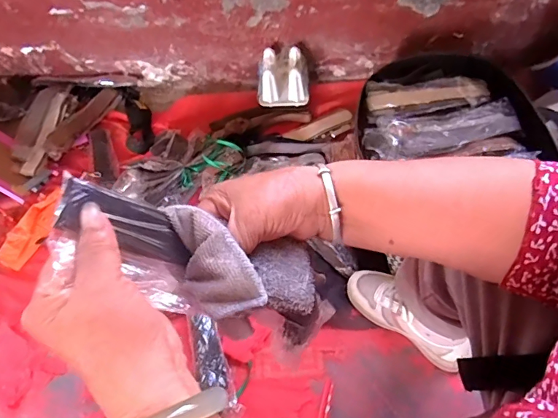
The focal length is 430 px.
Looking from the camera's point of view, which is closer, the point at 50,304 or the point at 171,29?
the point at 50,304

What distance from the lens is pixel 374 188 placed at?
0.317 m

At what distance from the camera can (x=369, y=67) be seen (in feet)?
3.684

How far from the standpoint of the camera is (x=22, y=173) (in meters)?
0.974

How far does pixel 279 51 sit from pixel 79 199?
0.903 metres

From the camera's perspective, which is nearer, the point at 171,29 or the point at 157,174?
the point at 157,174

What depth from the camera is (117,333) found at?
0.230 m

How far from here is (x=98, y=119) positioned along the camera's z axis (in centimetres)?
114.7

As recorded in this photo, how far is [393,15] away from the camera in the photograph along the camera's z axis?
999 mm

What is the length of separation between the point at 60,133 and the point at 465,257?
0.992m

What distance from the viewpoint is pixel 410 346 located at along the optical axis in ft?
2.561

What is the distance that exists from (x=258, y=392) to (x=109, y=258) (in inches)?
23.21

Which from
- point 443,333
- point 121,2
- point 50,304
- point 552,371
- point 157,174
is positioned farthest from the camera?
point 121,2

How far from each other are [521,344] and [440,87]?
663mm

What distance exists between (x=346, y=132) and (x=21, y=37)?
816 mm

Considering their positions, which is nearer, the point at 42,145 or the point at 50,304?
the point at 50,304

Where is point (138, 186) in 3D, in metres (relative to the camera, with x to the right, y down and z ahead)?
(-0.266, -0.044, 0.825)

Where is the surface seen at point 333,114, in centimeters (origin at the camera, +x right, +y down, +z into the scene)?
(13.7, -23.5, 106.9)

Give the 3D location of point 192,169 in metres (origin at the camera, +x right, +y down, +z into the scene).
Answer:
(-0.186, -0.086, 0.937)

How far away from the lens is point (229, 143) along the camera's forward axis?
982 mm

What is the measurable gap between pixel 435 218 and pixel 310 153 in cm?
71.7

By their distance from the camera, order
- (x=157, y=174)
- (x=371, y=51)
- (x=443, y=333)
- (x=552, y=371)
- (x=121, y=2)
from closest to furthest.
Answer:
(x=552, y=371), (x=443, y=333), (x=157, y=174), (x=121, y=2), (x=371, y=51)

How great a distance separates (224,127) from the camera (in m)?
1.033
